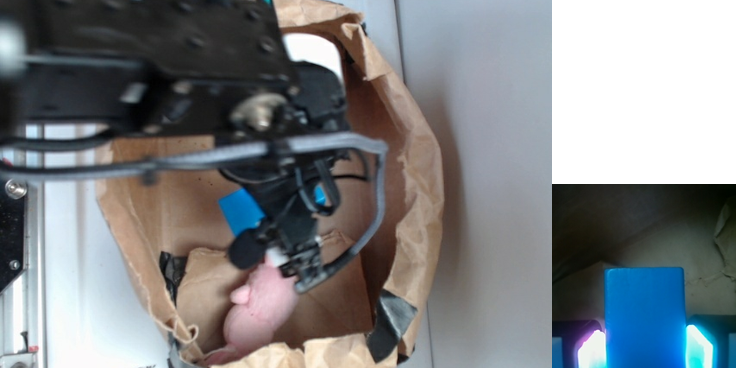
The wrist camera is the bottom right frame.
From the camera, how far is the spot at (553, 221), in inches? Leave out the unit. 3.9
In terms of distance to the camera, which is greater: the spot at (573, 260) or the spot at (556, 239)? spot at (573, 260)
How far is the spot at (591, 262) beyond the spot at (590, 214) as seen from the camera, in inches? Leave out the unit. 1.8
